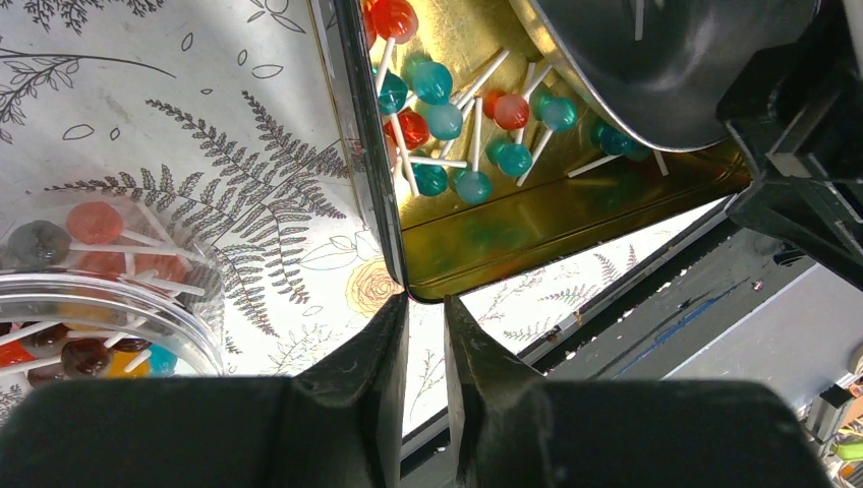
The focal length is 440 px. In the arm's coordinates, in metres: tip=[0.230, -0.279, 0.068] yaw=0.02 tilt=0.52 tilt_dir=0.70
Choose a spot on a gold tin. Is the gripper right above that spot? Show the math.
Gold tin: pixel (457, 244)
Going straight down, the gripper lands at: (414, 285)
Offset right in the image ≈ 0.025 m
Offset up in the image ≈ 0.002 m
Image right, in the arm's axes = (cos(yaw), sin(yaw)) = (cos(0.02), sin(0.02)) = (1.000, 0.020)
Image up, in the arm's axes = (-sin(yaw), cos(yaw)) = (-0.020, 1.000)
Move = offset right · image right + offset up · image up = 0.025 · (1.000, 0.020) + 0.002 · (-0.020, 1.000) = (0.025, 0.003) m
New position = tip + move = (0.230, -0.279) + (0.025, 0.003) = (0.255, -0.276) m
Length of the move = √(0.025² + 0.003²) = 0.025 m
Lined up (within 0.02 m)? 0.025 ≥ 0.02, so no
